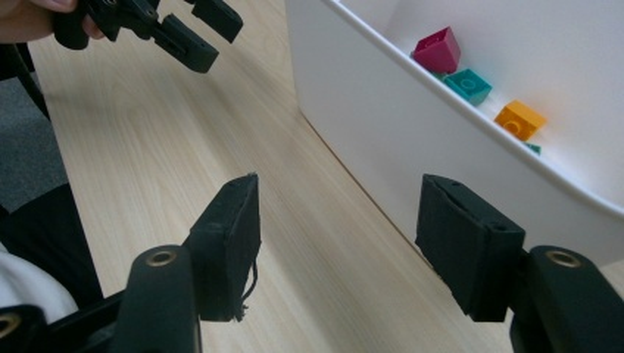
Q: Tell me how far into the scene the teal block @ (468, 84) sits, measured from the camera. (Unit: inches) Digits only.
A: 12
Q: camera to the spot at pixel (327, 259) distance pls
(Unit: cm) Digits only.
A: 24
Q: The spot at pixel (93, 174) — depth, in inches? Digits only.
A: 11
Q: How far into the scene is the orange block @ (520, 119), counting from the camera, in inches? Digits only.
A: 10
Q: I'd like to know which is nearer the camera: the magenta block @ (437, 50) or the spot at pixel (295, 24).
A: spot at pixel (295, 24)
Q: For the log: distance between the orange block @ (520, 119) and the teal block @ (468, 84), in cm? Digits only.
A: 6
